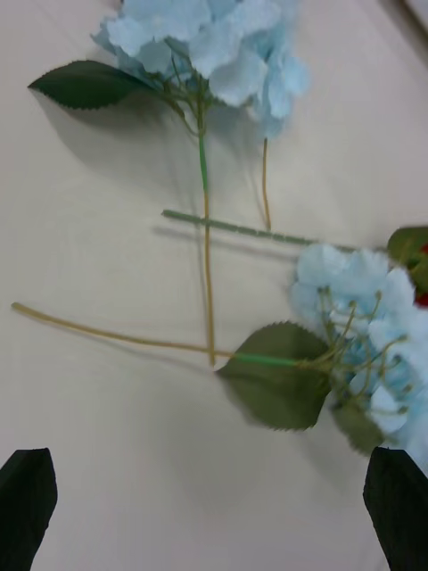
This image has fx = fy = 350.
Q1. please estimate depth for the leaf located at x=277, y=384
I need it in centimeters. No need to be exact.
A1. 28

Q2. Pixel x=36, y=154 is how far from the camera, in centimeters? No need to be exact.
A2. 25

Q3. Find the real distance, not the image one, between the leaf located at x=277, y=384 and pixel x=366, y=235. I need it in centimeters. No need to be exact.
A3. 19

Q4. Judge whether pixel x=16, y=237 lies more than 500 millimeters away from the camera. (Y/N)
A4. N.

